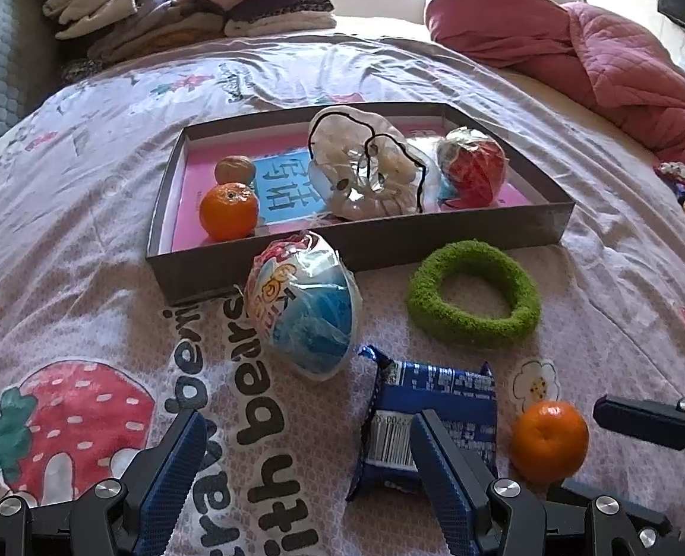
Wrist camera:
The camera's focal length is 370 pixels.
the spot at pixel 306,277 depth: 0.145 m
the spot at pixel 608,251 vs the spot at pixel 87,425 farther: the spot at pixel 608,251
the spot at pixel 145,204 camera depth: 0.281 m
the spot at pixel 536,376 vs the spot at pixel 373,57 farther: the spot at pixel 373,57
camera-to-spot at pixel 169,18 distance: 0.924 m
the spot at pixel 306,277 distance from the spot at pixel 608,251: 0.275 m
